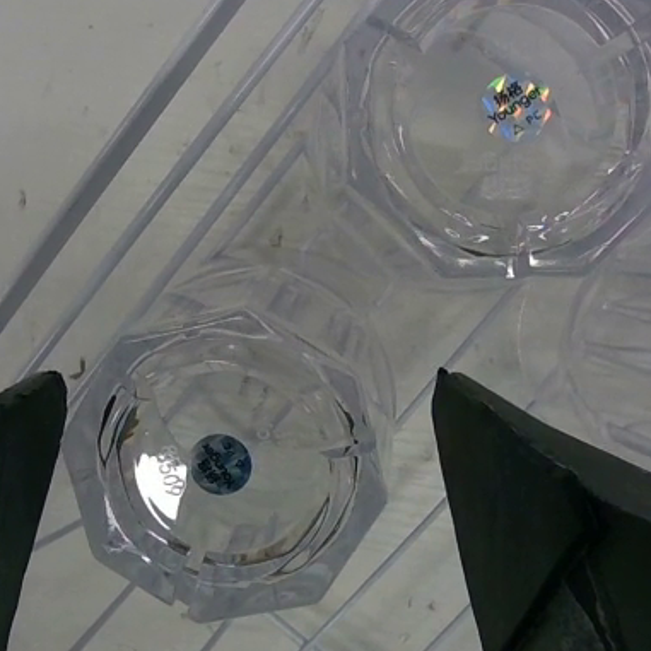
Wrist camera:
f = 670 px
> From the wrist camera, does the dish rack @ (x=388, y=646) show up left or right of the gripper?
right
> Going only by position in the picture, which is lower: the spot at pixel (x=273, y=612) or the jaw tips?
the spot at pixel (x=273, y=612)
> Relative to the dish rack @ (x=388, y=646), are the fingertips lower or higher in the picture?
higher
